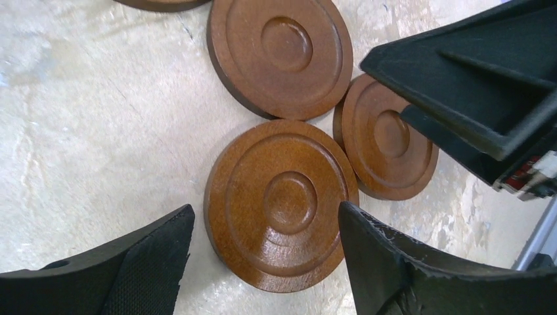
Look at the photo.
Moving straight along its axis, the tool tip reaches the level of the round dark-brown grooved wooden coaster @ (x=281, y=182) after 3cm.
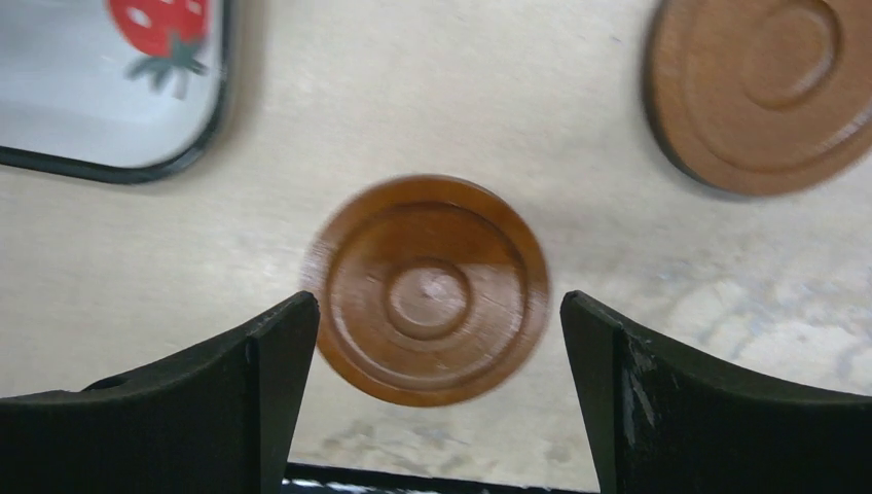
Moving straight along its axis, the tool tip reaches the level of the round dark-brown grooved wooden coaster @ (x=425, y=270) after 4cm.
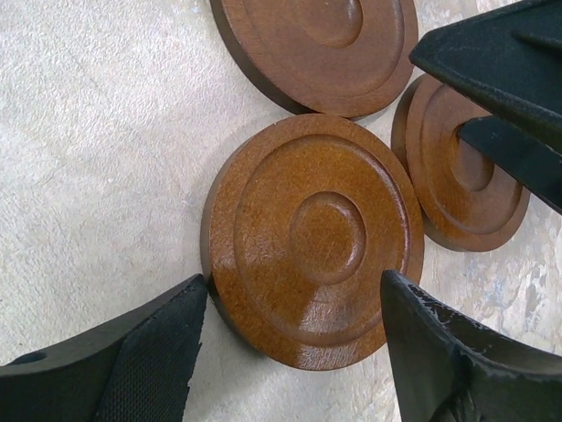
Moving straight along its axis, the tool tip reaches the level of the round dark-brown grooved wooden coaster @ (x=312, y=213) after 3cm.
